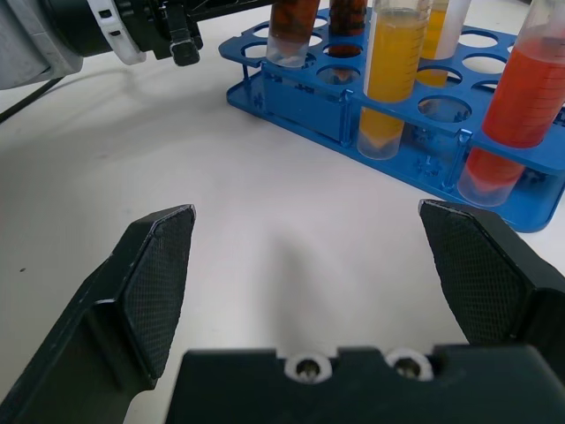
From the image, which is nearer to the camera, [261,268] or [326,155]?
[261,268]

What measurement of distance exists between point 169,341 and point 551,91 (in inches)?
6.95

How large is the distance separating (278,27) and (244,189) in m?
0.103

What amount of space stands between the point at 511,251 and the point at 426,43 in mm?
203

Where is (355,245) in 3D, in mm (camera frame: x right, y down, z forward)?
(40, 17, 181)

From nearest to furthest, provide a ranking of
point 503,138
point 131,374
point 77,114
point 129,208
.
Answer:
point 131,374 < point 503,138 < point 129,208 < point 77,114

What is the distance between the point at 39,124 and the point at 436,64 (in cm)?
30.3

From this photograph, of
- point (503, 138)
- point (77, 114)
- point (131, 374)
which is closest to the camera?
point (131, 374)

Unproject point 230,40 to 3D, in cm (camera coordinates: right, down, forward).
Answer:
(-3.7, -13.5, 27.3)

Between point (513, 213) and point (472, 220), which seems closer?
point (472, 220)

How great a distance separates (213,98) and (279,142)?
8.4 cm

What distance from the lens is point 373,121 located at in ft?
0.680

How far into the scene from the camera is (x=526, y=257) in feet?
0.215

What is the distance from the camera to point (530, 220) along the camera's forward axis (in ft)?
0.603

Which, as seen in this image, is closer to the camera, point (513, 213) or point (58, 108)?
point (513, 213)

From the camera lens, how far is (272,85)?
0.239 meters

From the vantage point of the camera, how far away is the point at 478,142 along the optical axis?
0.172 meters

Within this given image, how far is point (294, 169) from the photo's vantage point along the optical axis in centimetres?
22.6

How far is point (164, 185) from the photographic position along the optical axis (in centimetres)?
22.1

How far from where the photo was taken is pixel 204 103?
0.935 feet

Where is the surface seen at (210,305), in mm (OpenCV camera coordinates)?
(-31, 44, 162)

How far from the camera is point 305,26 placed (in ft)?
0.708

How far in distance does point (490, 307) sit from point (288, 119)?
20.6cm
